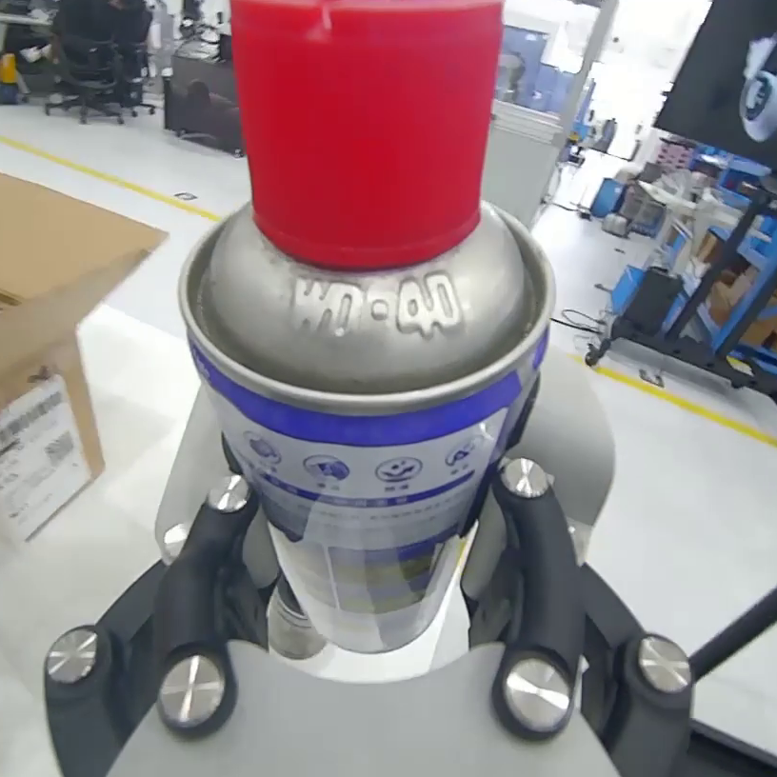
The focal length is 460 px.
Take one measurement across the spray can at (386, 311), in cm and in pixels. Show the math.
Actual size ≈ 5.9 cm
Edge pixels: (182, 276), (546, 340)
Apparent size = sqrt((546 - 182)^2 + (340 - 276)^2) = 370 px
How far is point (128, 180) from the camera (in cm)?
277.2
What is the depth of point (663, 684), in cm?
6.1
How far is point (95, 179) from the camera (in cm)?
266.8
